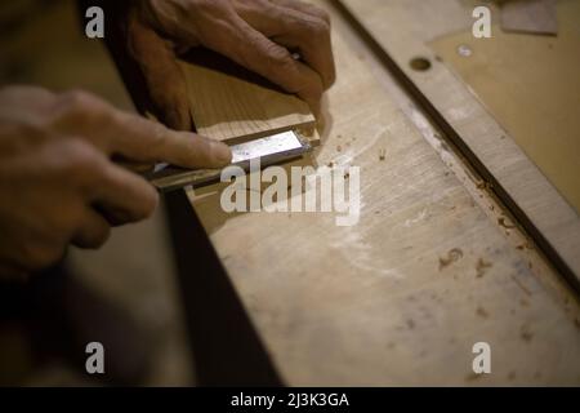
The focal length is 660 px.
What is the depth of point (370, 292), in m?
0.32
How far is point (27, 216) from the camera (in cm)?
30.1
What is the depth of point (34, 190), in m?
0.30
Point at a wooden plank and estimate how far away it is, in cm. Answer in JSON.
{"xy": [239, 101], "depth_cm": 36.5}
